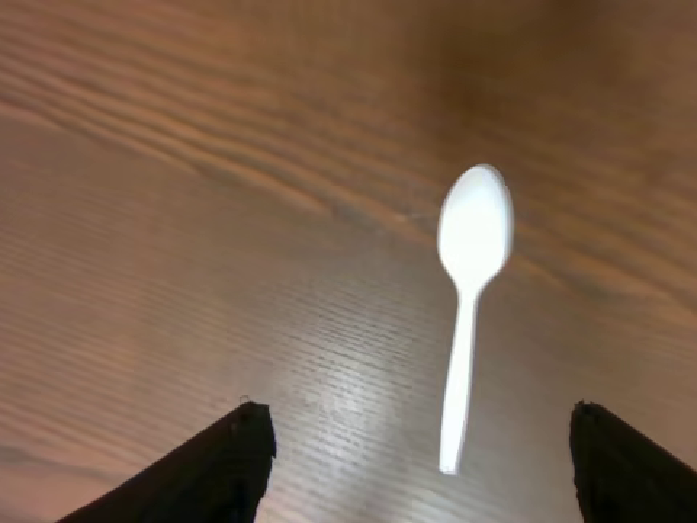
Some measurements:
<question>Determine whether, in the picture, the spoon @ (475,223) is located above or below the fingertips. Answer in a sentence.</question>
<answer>In the picture, the spoon @ (475,223) is above the fingertips.</answer>
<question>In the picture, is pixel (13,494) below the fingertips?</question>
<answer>Yes.</answer>
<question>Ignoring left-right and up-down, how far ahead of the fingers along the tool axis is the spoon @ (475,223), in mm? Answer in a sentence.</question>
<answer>Counting only the direction the gripper points, the spoon @ (475,223) is ahead of the jaw tips by 161 mm.</answer>
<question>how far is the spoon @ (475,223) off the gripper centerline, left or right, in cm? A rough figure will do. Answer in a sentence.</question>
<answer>For the fingers to line up with the spoon @ (475,223), the hand should shift 3 cm to the right.</answer>
